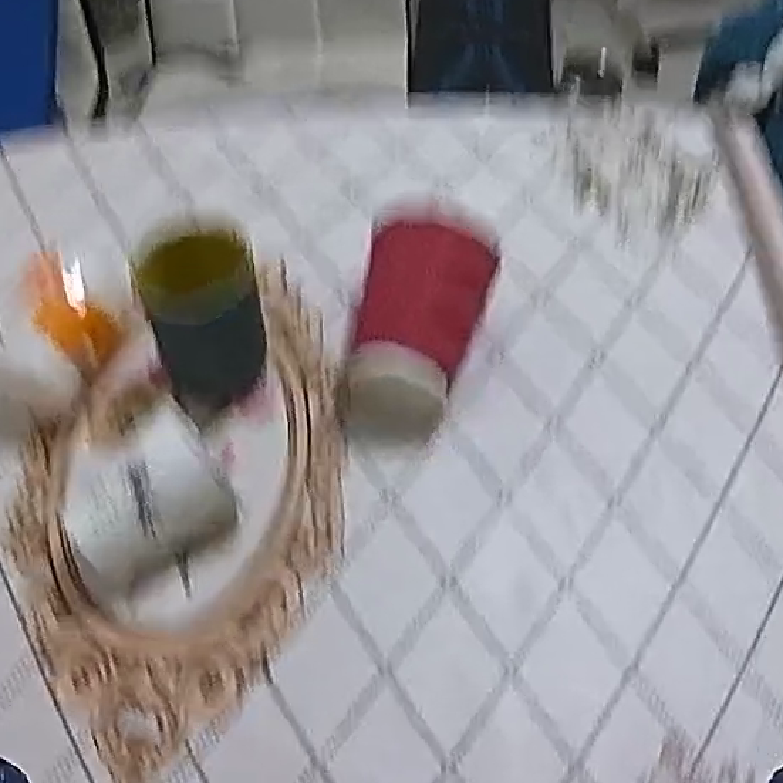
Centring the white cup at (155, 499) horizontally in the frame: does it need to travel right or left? right
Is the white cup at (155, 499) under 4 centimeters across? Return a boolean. false
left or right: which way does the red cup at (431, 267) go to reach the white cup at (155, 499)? left
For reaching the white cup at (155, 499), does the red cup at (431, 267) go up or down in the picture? down
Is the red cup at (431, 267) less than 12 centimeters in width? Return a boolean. true
